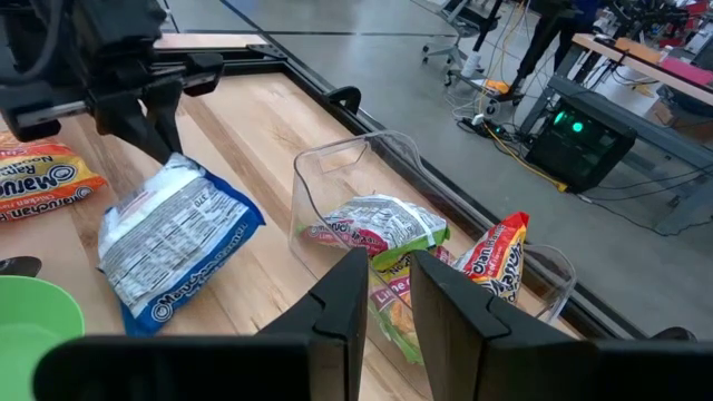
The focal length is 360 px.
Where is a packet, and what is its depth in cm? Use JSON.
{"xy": [184, 222], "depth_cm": 27.8}
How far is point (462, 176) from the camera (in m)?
2.364
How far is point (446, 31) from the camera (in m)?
4.621
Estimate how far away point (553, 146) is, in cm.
261.6
